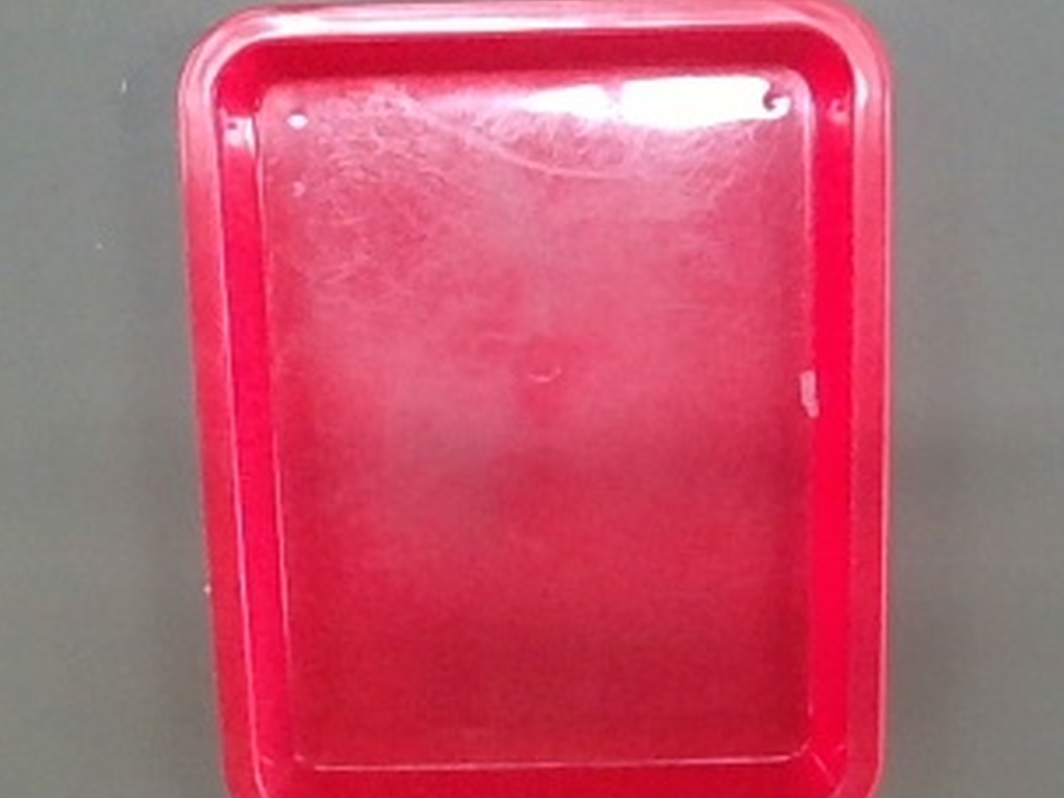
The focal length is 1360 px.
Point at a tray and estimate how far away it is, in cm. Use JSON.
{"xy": [544, 260], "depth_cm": 53.7}
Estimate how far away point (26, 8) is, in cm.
52.5
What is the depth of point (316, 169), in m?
0.532
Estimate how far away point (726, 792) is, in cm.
55.7
